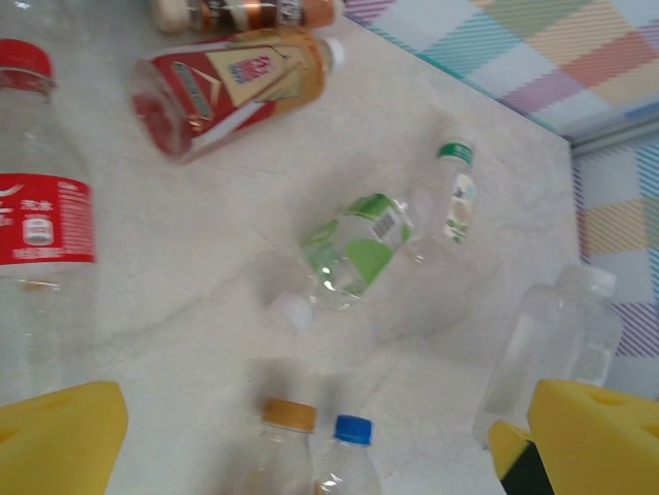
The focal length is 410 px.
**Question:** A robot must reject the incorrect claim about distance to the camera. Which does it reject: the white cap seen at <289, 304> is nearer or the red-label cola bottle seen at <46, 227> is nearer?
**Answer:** the white cap is nearer

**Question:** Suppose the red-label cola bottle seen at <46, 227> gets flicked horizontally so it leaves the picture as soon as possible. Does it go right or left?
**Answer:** left

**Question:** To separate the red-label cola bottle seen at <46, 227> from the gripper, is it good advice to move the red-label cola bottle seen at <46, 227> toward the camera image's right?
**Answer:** no

